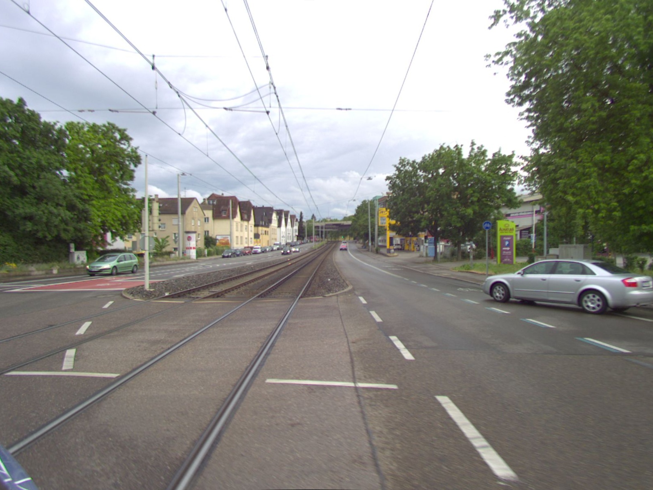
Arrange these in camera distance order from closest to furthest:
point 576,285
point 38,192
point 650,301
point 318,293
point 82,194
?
point 650,301 < point 576,285 < point 318,293 < point 38,192 < point 82,194

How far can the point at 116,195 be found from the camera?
40755mm

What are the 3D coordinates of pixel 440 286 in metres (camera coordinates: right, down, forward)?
(4.84, 1.72, 17.57)

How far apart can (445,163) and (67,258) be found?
123ft

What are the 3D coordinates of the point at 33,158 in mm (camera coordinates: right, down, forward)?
(-22736, -6518, 30822)

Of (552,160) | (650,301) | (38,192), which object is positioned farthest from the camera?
(38,192)

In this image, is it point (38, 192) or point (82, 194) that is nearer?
point (38, 192)

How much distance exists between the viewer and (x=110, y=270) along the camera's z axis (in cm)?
2711

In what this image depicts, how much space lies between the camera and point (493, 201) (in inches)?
1631

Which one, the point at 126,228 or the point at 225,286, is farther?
the point at 126,228

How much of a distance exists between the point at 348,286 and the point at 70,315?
8.55m

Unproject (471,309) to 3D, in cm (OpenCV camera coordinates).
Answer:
(356, 154, 1013)

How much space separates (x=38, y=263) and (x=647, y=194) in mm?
34074

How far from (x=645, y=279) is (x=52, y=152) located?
134ft

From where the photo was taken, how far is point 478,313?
381 inches

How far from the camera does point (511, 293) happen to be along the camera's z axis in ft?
41.1

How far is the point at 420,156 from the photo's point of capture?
4401 cm

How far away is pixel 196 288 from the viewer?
17.2 m

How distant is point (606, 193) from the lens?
14317 mm

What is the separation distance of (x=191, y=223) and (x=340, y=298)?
71.7 metres

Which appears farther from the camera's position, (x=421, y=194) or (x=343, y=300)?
(x=421, y=194)

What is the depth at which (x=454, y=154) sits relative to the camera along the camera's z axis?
38.6 m

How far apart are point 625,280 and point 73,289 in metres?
17.4
